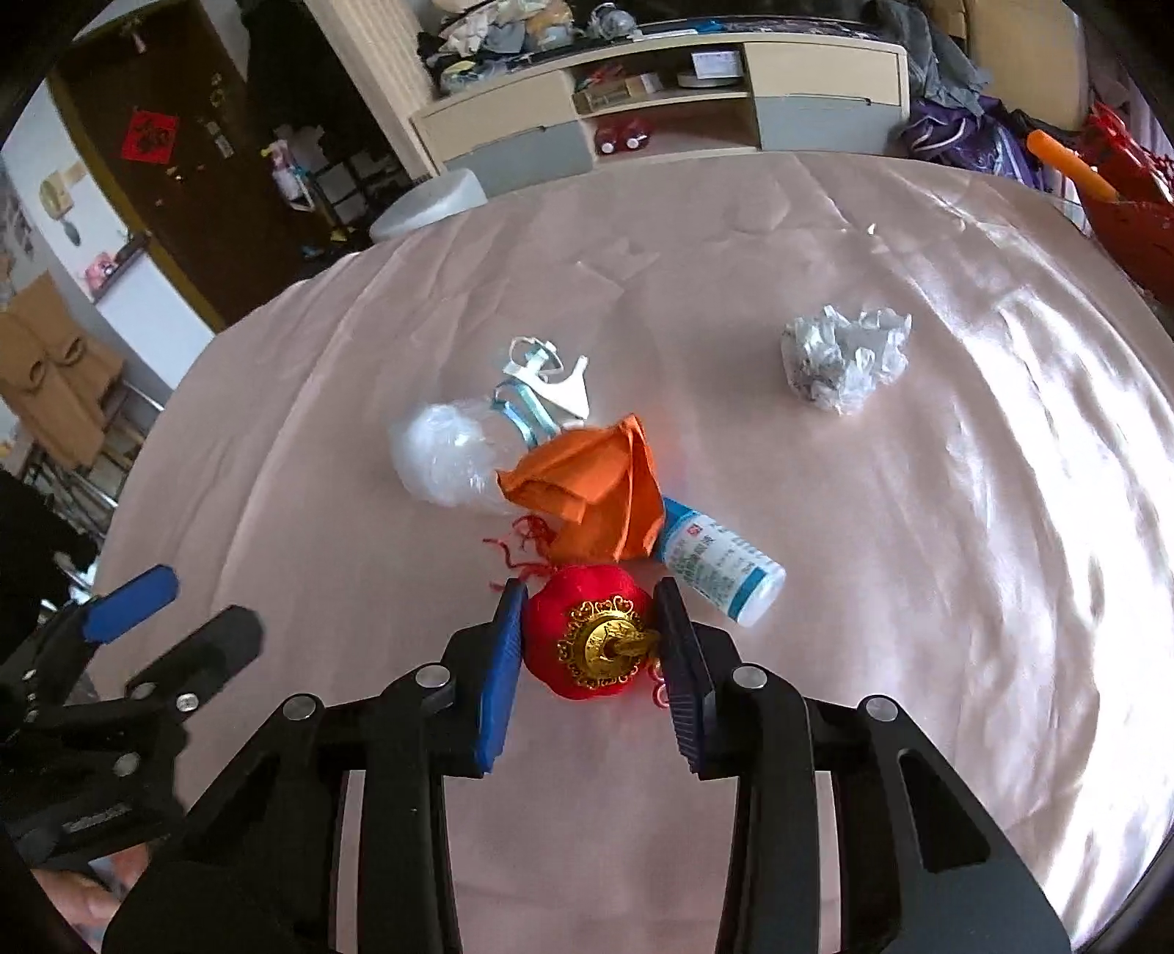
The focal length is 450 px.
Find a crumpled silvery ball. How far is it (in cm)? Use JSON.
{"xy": [843, 356], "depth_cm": 12.5}
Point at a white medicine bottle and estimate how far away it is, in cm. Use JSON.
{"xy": [722, 566], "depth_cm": 11.2}
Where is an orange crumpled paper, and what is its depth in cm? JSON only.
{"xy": [594, 483], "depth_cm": 11.8}
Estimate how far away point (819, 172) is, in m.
0.24
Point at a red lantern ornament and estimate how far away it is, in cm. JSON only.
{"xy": [588, 632], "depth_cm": 10.1}
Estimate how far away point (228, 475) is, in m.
0.25
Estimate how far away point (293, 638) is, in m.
0.16
